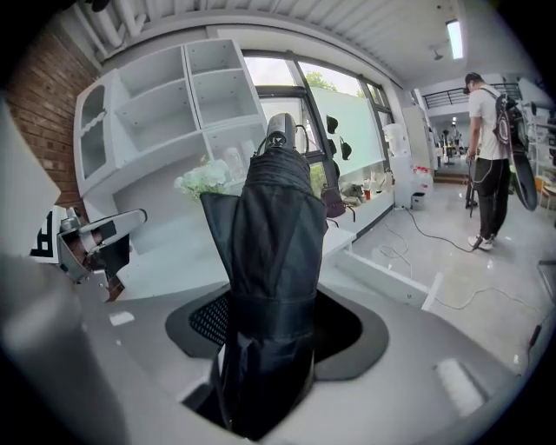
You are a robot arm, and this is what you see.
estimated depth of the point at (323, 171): 1.4 m
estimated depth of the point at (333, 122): 1.3 m
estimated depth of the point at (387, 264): 0.9 m
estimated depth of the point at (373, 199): 1.4 m
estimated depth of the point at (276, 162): 0.1 m
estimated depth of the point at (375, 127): 1.7 m
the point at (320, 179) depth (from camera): 1.4 m
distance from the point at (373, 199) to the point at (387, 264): 0.8 m
